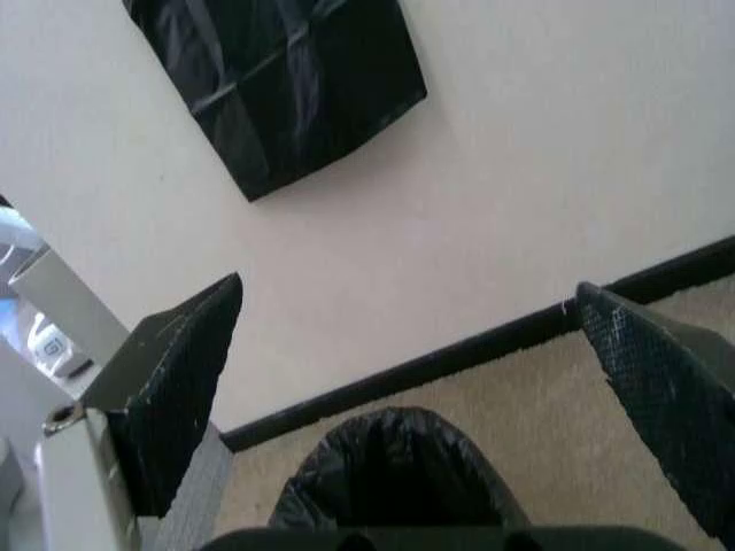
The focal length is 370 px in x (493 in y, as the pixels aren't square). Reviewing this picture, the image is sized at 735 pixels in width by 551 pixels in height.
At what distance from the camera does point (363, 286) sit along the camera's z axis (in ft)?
2.15

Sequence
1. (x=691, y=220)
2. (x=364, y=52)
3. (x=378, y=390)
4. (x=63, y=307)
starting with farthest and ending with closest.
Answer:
(x=63, y=307) → (x=378, y=390) → (x=691, y=220) → (x=364, y=52)

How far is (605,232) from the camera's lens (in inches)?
21.64

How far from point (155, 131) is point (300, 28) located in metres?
0.27

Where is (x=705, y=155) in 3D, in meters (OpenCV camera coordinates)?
(0.455, -0.121, 0.479)

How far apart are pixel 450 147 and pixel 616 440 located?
0.39 meters

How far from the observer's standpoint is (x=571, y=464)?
0.53 m

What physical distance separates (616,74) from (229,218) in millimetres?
566

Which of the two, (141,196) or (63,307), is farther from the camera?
(63,307)

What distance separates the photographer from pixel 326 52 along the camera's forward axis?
428mm

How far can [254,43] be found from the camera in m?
0.44

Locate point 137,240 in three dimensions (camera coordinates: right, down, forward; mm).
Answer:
(-397, -50, 656)

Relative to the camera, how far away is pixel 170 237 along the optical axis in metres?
0.65

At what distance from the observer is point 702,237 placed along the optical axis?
0.54 metres

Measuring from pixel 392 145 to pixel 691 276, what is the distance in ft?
1.61

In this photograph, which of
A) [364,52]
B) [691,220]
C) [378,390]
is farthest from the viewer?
[378,390]

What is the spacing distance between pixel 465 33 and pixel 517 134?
0.12 meters

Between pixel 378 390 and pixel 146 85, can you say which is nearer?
pixel 146 85

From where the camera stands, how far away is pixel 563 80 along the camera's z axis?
454mm

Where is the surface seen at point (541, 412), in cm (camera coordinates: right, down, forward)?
(29.3, 16.3, 59.4)

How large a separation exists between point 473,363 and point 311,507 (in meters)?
0.42

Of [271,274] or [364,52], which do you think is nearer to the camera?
[364,52]

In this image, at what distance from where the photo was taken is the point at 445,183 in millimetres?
542
